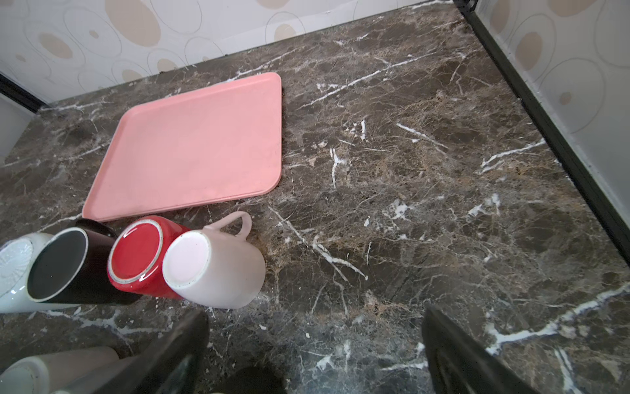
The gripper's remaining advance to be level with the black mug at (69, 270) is 12 cm.
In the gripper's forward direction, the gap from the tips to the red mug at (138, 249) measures 14 cm.
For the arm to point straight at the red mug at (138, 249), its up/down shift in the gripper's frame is 8 cm down.
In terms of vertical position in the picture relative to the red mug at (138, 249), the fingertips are further down.
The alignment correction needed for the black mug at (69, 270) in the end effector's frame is 28 cm to the left and 9 cm down.
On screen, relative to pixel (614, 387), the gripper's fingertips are higher.
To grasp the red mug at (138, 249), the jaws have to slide left.
